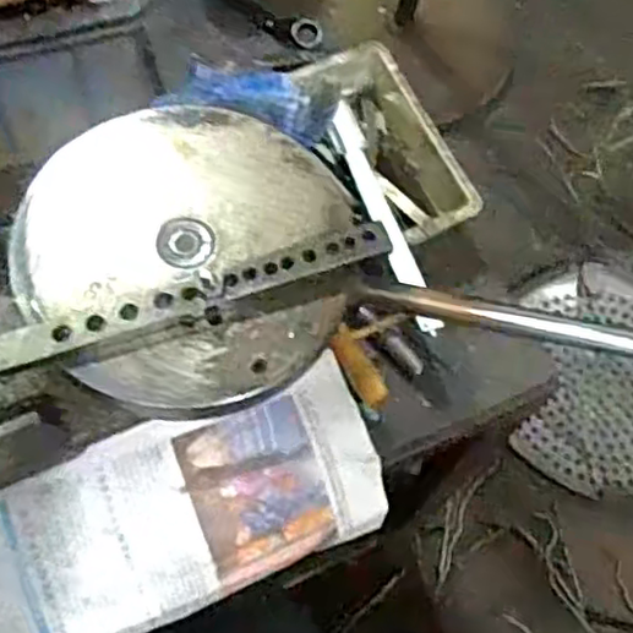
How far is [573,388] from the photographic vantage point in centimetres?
137.0

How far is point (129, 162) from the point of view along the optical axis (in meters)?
0.484

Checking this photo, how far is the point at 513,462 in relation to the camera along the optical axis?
131.5 cm

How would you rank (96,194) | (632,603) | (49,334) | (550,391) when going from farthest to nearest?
(550,391) > (632,603) > (96,194) > (49,334)

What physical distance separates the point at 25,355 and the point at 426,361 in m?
0.288

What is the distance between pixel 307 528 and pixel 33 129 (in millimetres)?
369

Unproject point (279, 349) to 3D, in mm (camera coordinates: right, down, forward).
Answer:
(-20, 18, 443)

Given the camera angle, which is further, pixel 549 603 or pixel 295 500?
pixel 549 603

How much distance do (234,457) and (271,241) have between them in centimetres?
14.7

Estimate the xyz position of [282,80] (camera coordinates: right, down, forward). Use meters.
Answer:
(-0.027, -0.183, 0.626)

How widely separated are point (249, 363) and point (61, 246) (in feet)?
0.410

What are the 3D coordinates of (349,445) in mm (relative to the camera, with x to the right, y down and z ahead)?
(22, 84, 542)

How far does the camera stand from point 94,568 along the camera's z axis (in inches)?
19.64

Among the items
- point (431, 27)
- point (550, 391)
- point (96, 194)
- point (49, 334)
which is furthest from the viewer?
point (431, 27)

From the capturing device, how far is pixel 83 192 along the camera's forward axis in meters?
0.474

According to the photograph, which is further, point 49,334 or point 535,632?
point 535,632

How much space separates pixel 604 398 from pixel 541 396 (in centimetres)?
10.8

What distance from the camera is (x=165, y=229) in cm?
46.9

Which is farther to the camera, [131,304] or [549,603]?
[549,603]

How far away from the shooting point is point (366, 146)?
0.625 m

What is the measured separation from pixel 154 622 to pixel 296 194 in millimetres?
279

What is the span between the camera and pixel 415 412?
584mm

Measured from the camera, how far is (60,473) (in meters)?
0.507
